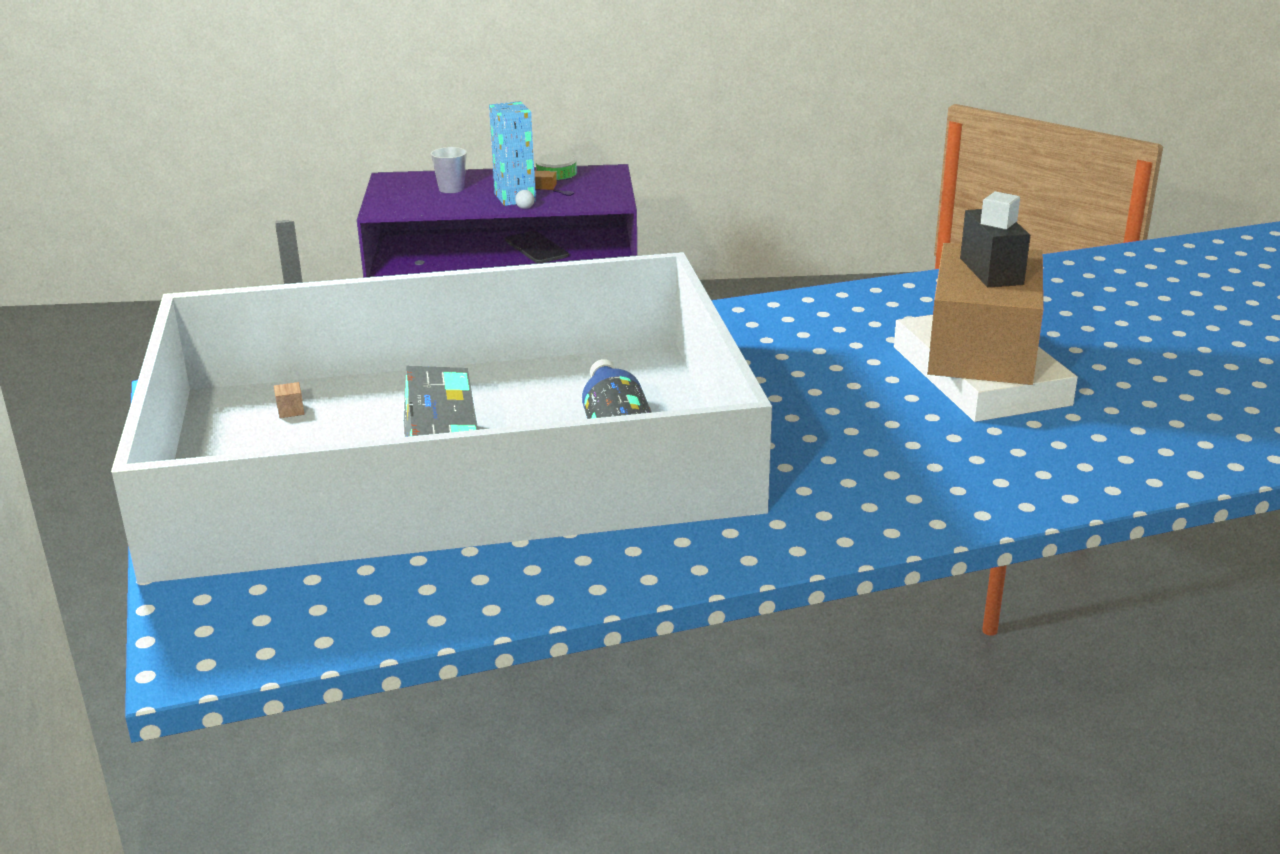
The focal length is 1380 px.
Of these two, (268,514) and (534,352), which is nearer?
(268,514)

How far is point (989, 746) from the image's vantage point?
7.648 feet

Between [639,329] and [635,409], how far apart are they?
28.4cm

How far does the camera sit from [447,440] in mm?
1263

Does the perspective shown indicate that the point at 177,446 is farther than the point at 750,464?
Yes

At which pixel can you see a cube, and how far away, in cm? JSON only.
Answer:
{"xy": [1000, 210], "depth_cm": 150.7}

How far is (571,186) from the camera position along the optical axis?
2844 mm

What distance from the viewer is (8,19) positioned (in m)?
3.625

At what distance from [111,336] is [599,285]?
8.497ft

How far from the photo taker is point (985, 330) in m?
1.502

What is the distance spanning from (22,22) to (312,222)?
89.5 centimetres

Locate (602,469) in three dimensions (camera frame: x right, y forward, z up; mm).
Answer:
(-35, 1308, -40)

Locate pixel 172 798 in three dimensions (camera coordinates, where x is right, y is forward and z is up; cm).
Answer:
(-76.0, 224.7, -60.4)

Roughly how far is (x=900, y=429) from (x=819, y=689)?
1062mm

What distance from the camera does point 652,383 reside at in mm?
1610

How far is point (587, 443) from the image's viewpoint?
1291 millimetres

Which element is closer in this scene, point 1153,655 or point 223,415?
point 223,415

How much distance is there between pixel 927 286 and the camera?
73.12 inches
